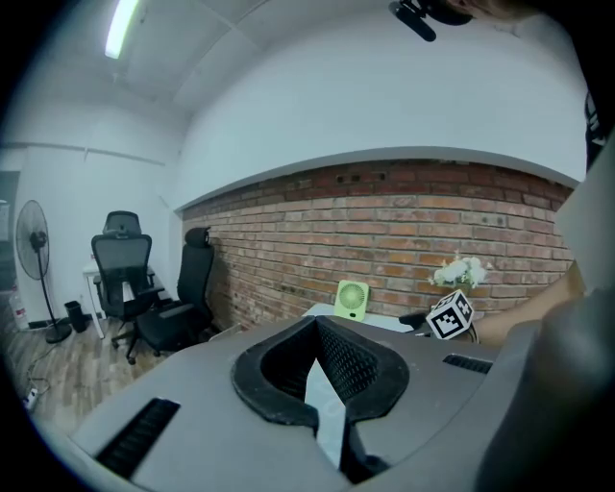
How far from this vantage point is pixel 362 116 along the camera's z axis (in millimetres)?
450

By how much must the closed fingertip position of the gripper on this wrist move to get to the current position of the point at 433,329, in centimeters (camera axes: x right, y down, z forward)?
(23.3, 11.5, 10.4)

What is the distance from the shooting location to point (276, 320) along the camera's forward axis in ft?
2.84

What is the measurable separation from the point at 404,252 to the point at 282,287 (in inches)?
25.84

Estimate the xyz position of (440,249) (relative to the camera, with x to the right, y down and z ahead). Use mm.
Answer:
(509, 19, 469)

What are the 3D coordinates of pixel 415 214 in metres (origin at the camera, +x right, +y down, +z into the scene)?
(0.418, -0.121, 0.513)

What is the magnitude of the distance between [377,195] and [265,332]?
0.65 meters

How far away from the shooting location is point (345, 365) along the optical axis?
71mm

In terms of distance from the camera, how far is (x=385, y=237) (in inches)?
22.53

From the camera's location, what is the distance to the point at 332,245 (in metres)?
0.68

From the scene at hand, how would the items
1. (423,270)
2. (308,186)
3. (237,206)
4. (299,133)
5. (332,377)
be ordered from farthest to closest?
(237,206), (308,186), (299,133), (423,270), (332,377)

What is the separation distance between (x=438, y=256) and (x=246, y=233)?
1.09 meters

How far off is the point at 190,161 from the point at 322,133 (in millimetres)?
1740

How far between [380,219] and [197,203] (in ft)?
5.75

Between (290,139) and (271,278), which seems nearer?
(290,139)

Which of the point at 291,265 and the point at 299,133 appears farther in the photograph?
the point at 291,265

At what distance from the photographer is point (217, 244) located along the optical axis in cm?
117.6

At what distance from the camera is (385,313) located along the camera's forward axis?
1.869 feet

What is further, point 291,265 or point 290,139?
point 291,265

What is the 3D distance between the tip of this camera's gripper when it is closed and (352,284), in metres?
0.55

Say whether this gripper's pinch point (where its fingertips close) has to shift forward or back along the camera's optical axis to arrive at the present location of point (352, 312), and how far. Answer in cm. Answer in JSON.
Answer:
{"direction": "forward", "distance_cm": 46.0}

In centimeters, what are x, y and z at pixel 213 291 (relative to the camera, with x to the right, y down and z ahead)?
(-98.3, 47.0, 125.9)

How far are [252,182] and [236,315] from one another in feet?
3.48

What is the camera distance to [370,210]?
0.60 meters

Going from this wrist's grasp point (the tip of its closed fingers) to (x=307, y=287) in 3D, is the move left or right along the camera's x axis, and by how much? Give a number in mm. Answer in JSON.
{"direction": "left", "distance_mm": 36}

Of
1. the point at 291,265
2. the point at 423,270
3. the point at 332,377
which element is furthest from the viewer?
the point at 291,265

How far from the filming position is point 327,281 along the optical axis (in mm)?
699
